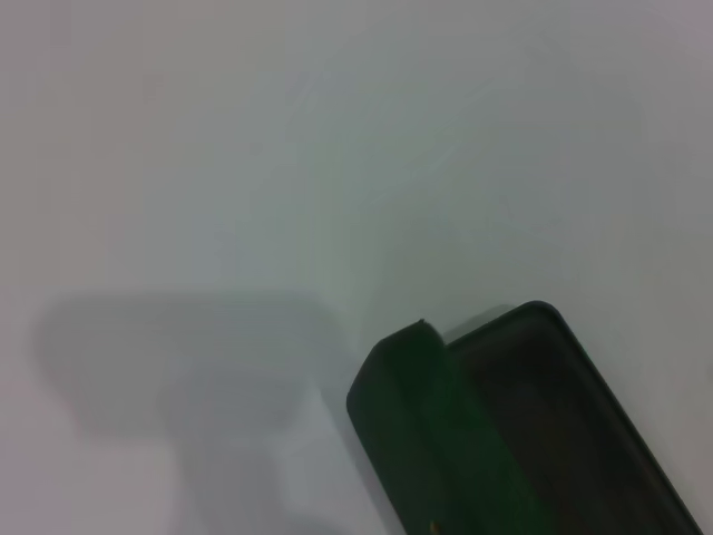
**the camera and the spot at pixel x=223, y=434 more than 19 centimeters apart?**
yes

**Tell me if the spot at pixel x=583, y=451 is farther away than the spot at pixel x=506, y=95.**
no

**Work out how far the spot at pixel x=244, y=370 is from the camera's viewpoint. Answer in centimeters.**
roughly 29.0 centimeters

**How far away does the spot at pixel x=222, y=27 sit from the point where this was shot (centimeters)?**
roughly 34.6 centimeters

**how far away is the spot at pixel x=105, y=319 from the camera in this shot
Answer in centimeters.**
roughly 29.4 centimeters

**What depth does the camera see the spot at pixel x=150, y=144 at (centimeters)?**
roughly 32.2 centimeters

